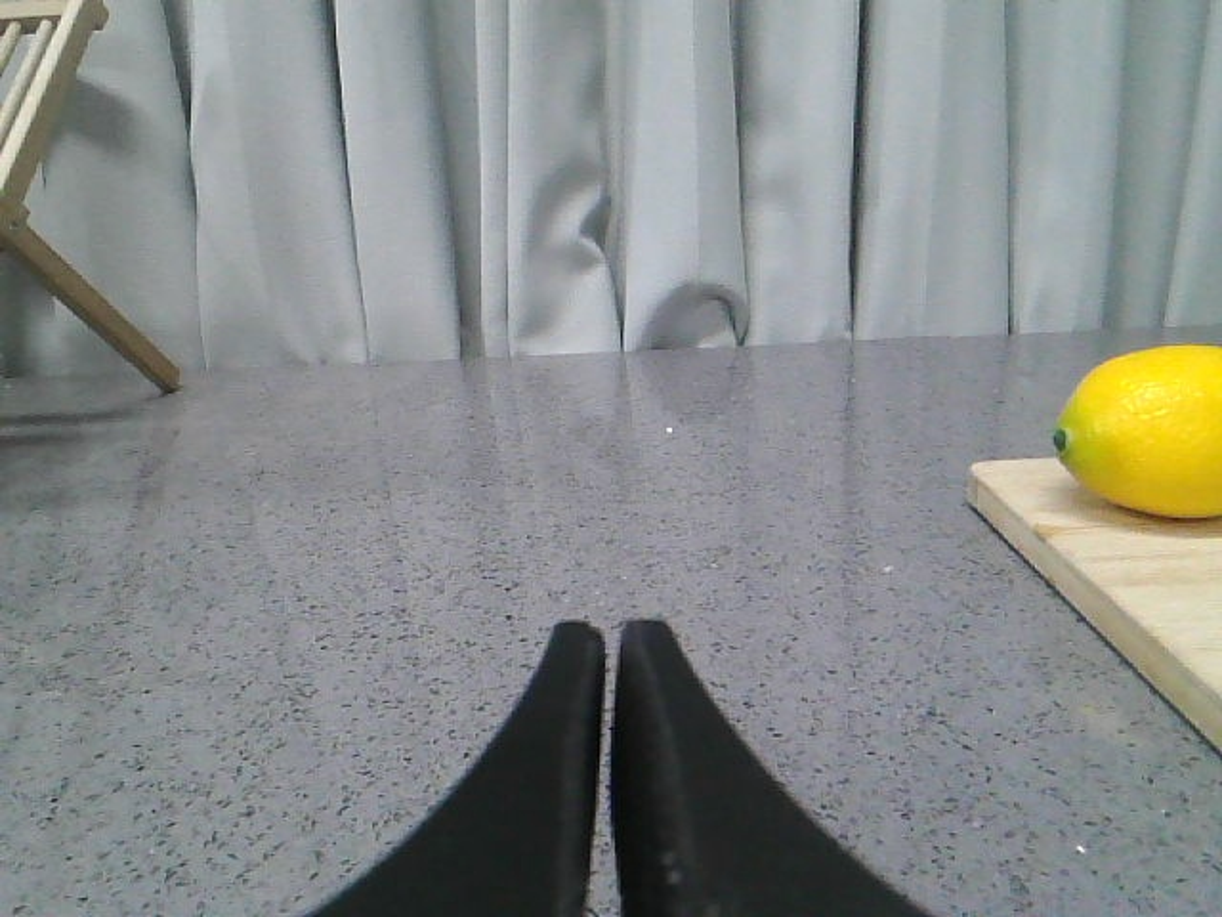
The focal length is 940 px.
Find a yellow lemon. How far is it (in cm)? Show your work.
Location: (1138, 428)
Edge pixels: (1137, 352), (1137, 509)
Apparent size = 509 − 352 = 157 px
Actual size ≈ 5.8 cm
Distance from the camera = focal length × actual size / apparent size = 940 × 5.8 / 157 = 34.7 cm
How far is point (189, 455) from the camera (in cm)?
54.3
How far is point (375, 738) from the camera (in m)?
0.28
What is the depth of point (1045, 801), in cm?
24.4
